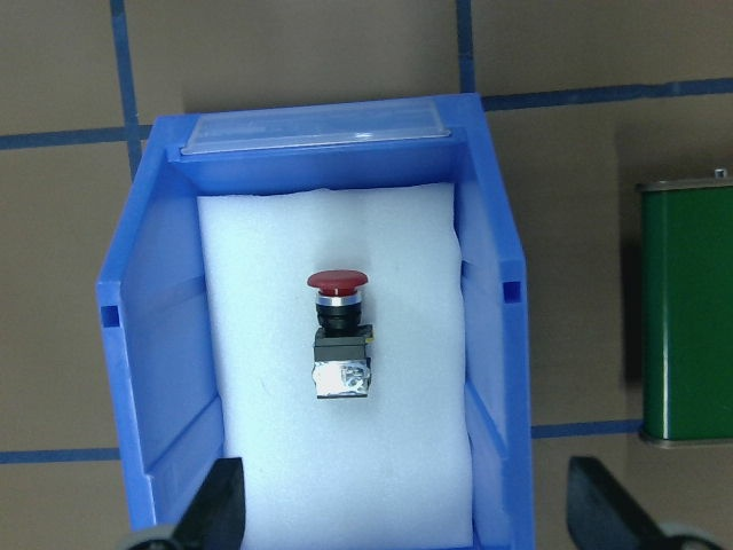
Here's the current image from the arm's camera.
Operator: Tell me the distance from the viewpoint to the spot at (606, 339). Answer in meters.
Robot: 0.384
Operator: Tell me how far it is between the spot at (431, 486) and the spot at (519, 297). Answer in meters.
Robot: 0.182
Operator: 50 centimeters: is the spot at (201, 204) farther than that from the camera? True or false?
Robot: false
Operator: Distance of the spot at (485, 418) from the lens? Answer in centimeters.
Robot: 29.5
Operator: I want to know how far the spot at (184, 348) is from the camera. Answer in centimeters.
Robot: 31.6
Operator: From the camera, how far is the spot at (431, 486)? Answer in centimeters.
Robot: 36.3
